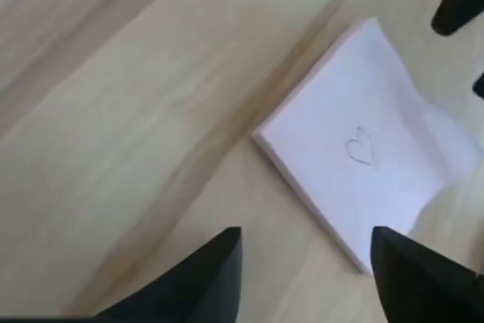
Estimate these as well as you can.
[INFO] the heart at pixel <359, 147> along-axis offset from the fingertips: 5.1 cm
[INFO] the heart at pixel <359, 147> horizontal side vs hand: right
